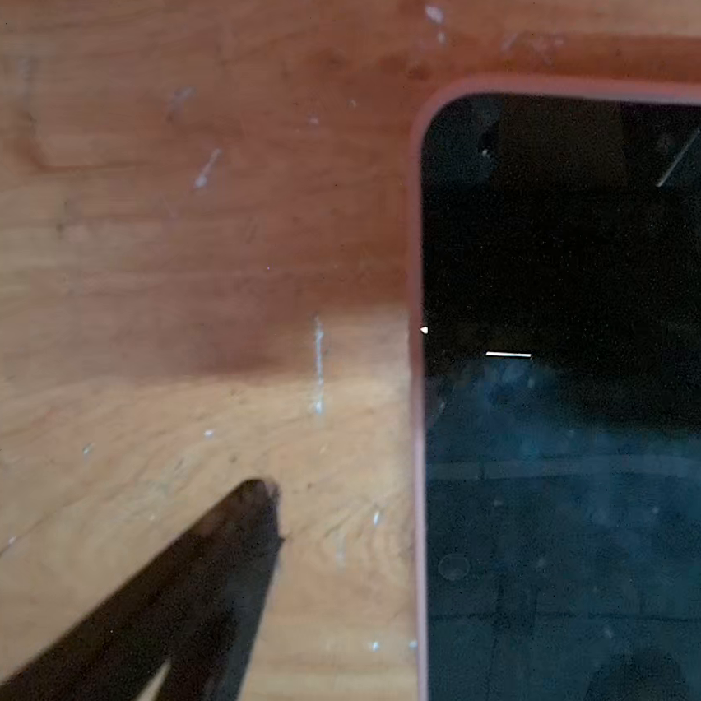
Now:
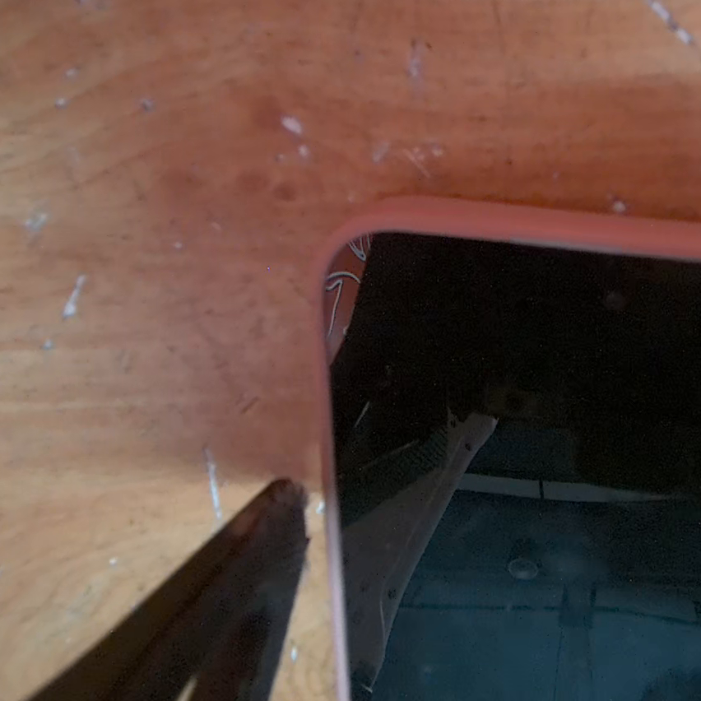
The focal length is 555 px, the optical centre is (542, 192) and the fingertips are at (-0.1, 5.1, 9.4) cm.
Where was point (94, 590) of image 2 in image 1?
[185, 464]
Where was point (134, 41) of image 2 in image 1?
out of view
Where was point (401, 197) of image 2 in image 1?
[514, 72]
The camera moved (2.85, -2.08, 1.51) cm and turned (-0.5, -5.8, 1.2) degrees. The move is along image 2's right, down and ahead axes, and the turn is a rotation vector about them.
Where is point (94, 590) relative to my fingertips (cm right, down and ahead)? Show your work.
Same point in image 1: (185, 464)
Lens distortion: small
Without the rotation = (185, 464) rotated by (0.5, 5.8, -1.2) degrees = (266, 449)
Parallax in x = 266 − 94 = 172 px
Pixels from centre = 266 − 542 = -276 px
Depth = (focal length × move right − pixels from centre × move ahead) ÷ parallax = (555 × 2.85 − (-276) × 1.51) ÷ 172 = (1581.75 − (-416.76)) ÷ 172 = 1998.51 ÷ 172 = 11.6 cm
Right of the camera ≈ -9.4 cm
Down from the camera ≈ 7.8 cm
From the fingertips = (right, down, depth) − fingertips = (-9.4, 7.8, 11.6) − (-0.1, 5.1, 9.4) = (-9.3, 2.7, 2.2) cm
Between the fingers? no
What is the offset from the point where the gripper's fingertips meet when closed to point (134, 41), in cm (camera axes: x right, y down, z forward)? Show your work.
Same point in image 1: out of view, so can't triangulate
Estimated depth ≈ 8.4 cm
Right of the camera ≈ -6.2 cm
Down from the camera ≈ -2.1 cm
From the fingertips = (right, down, depth) − fingertips = (-6.2, -2.1, 8.4) − (-0.1, 5.1, 9.4) = (-6.1, -7.2, -1.0) cm
Between the fingers? no
